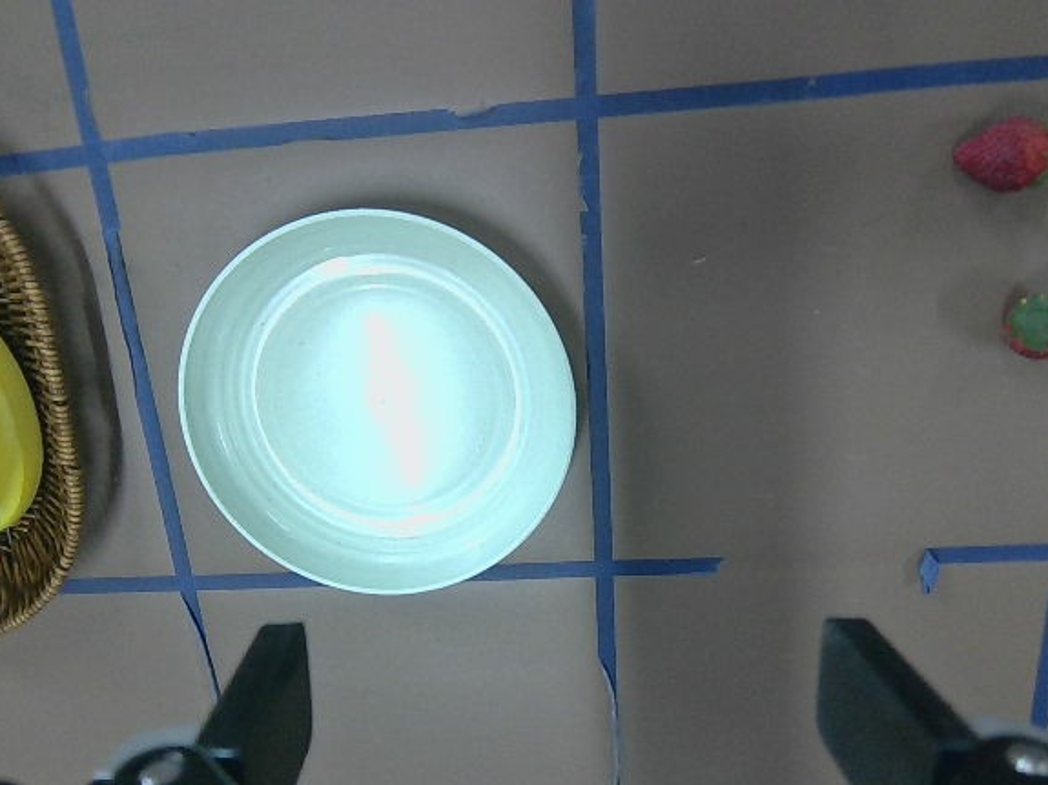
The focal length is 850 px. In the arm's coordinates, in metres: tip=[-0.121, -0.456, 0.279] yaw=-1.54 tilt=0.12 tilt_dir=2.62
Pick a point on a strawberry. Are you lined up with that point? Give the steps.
Strawberry: pixel (1010, 153)
Spot straight below the gripper: (571, 343)
Error right in the picture ≈ 0.185 m
Error up in the picture ≈ 0.086 m
Picture right, in the arm's axes = (cos(yaw), sin(yaw)) = (cos(-1.54), sin(-1.54)) = (0.031, -1.000)
Picture up, in the arm's axes = (-sin(yaw), cos(yaw)) = (1.000, 0.031)
Move = error right * picture right + error up * picture up = 0.185 * (0.031, -1.000) + 0.086 * (1.000, 0.031) = (0.092, -0.182) m
Target = tip + move = (-0.121, -0.456) + (0.092, -0.182) = (-0.029, -0.638) m
Length of the move = sqrt(0.092^2 + (-0.182)^2) = 0.204 m
Lined up (within 0.02 m)? 0.204 >= 0.02, so no
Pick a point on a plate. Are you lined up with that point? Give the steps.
Plate: pixel (380, 396)
Spot straight below the gripper: (571, 343)
Error right in the picture ≈ -0.096 m
Error up in the picture ≈ -0.026 m
Picture right, in the arm's axes = (cos(yaw), sin(yaw)) = (cos(-1.54), sin(-1.54)) = (0.031, -1.000)
Picture up, in the arm's axes = (-sin(yaw), cos(yaw)) = (1.000, 0.031)
Move = error right * picture right + error up * picture up = -0.096 * (0.031, -1.000) + (-0.026) * (1.000, 0.031) = (-0.029, 0.095) m
Target = tip + move = (-0.121, -0.456) + (-0.029, 0.095) = (-0.150, -0.361) m
Length of the move = sqrt((-0.029)^2 + 0.095^2) = 0.099 m
Lined up (within 0.02 m)? 0.099 >= 0.02, so no
